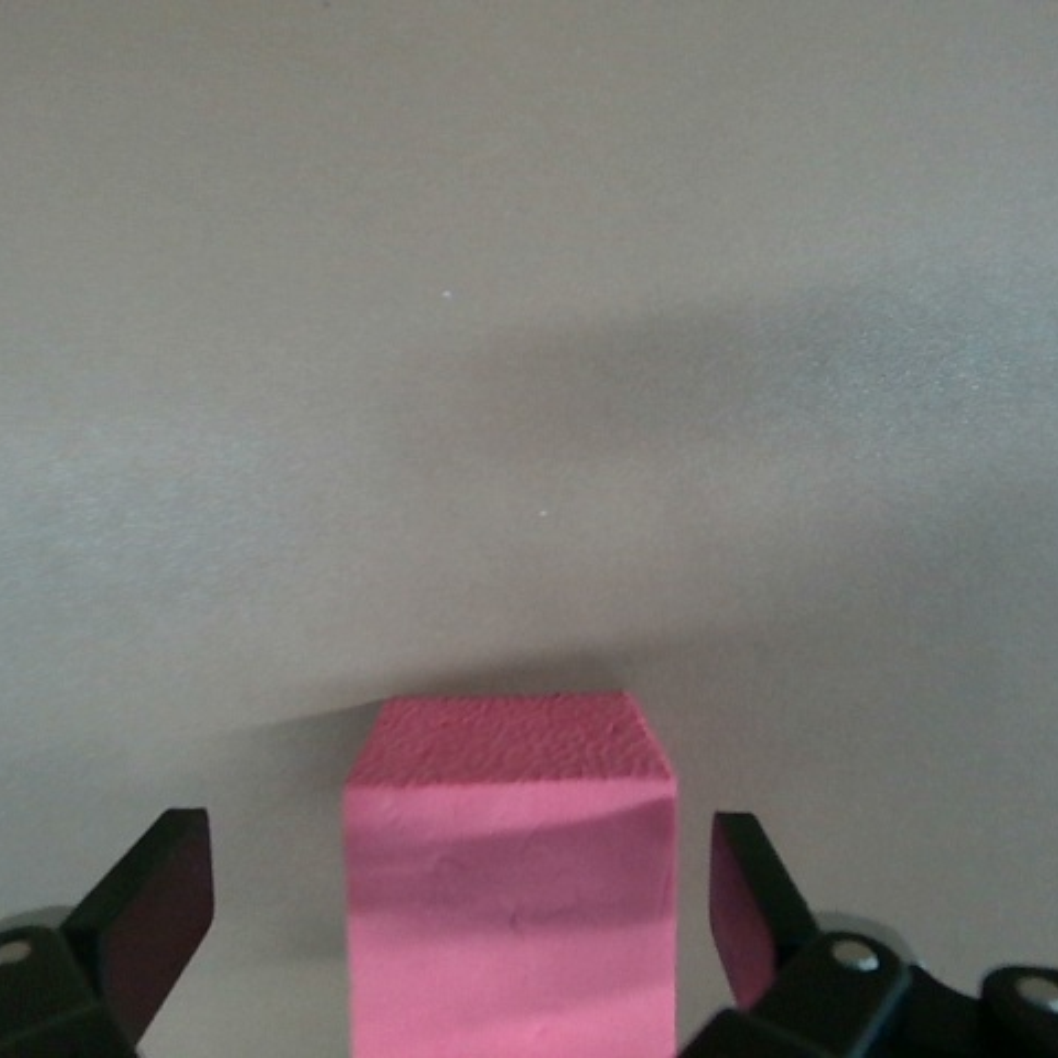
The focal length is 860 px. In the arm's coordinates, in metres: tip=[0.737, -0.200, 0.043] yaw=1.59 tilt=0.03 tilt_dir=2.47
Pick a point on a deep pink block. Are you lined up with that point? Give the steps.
Deep pink block: at (510, 821)
Going straight down, the gripper lands at: (460, 861)
Error right in the image ≈ 0.010 m
Error up in the image ≈ 0.014 m
Image right, in the arm's axes = (cos(yaw), sin(yaw)) = (cos(1.59), sin(1.59)) = (-0.019, 1.000)
Image up, in the arm's axes = (-sin(yaw), cos(yaw)) = (-1.000, -0.019)
Move = error right × image right + error up × image up = 0.010 × (-0.019, 1.000) + 0.014 × (-1.000, -0.019) = (-0.014, 0.010) m
Goal = tip + move = (0.737, -0.200) + (-0.014, 0.010) = (0.723, -0.190) m
Distance to move = √((-0.014)² + 0.010²) = 0.017 m
Lined up (within 0.02 m)? 0.017 < 0.02, so yes
